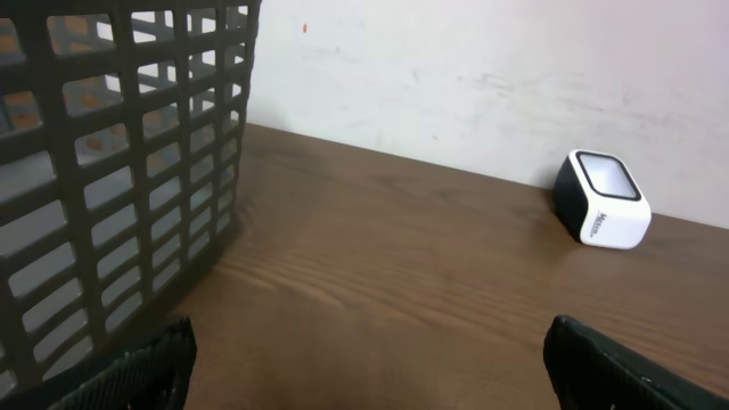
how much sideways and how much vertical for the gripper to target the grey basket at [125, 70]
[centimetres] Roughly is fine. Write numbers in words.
ten centimetres to the left, five centimetres up
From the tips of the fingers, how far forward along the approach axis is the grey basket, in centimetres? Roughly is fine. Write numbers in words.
ten centimetres
